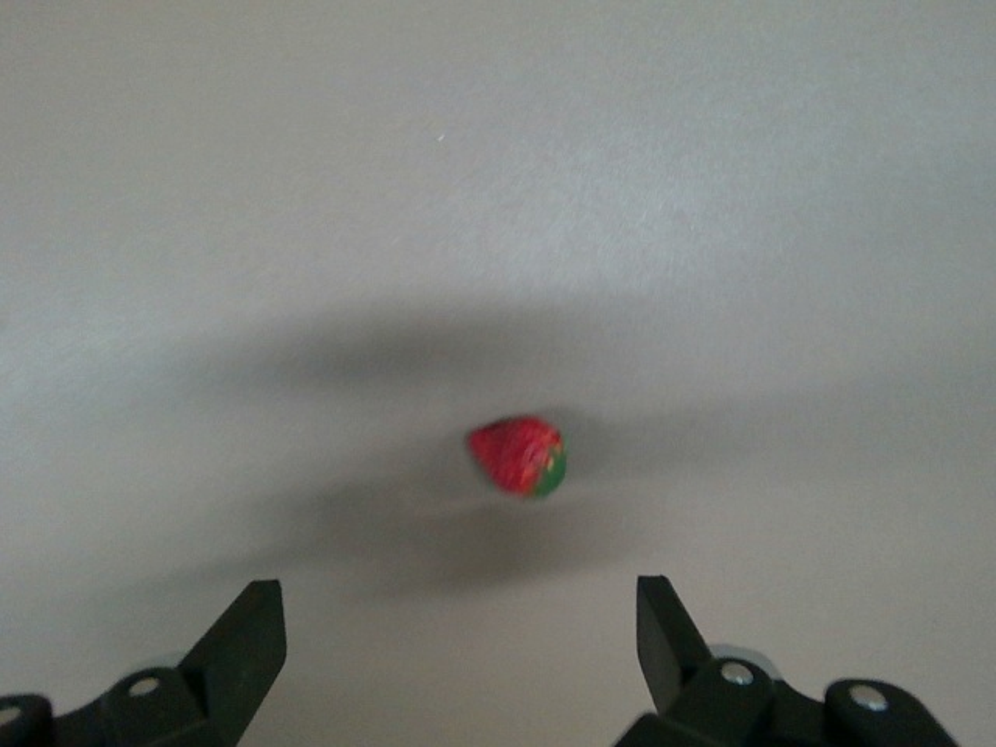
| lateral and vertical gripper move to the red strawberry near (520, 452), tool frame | right: 2 cm; up: 2 cm |
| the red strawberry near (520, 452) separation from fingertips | 8 cm |
